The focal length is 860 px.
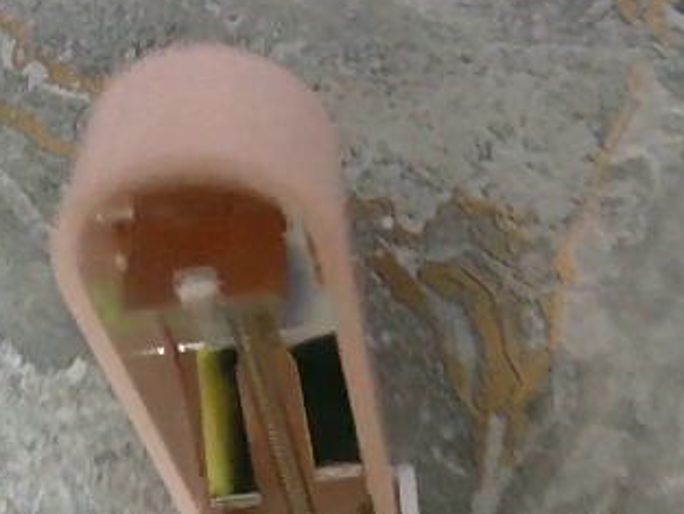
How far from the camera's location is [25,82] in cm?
12.0

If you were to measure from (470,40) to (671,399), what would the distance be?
0.179 feet

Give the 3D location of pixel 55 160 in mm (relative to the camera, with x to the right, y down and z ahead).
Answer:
(-40, -13, 119)

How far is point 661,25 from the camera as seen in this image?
0.377ft

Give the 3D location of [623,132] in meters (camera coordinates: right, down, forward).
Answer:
(0.037, -0.016, 0.115)

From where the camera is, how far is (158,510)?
0.388 feet

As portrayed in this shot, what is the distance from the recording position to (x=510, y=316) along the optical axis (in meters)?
0.12

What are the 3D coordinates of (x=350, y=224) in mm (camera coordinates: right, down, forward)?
(1, -4, 117)

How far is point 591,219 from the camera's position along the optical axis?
0.12 m

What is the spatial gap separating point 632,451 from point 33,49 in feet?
0.32

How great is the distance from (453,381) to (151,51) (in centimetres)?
6.1

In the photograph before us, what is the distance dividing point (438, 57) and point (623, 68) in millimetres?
24

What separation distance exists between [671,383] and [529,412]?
0.02m

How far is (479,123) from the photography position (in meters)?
0.12

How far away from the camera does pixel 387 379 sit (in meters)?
0.12

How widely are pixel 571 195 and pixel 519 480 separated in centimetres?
3.9

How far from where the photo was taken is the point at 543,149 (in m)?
0.12

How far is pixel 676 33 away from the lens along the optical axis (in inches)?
4.52
